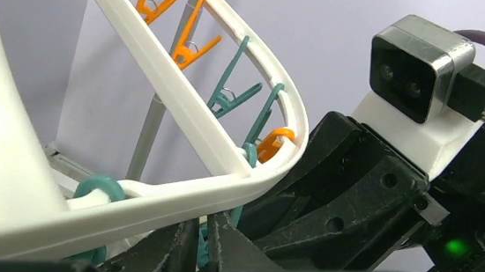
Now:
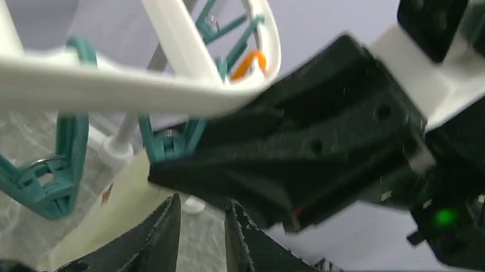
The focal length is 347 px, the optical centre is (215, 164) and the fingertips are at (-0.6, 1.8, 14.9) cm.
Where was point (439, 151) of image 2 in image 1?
[441, 191]
